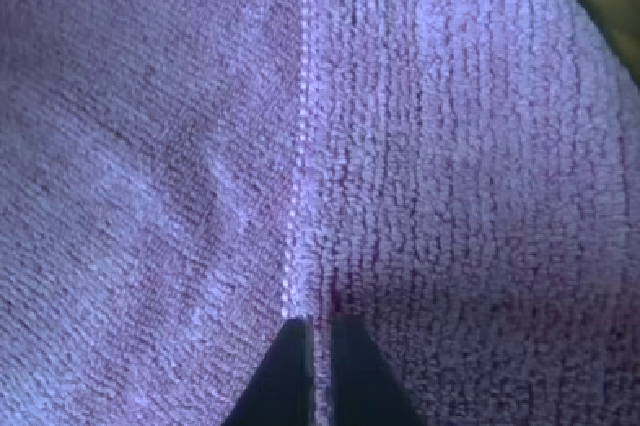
Measured at the fingertips, my distance to the cloth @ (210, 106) is 0.063 m.
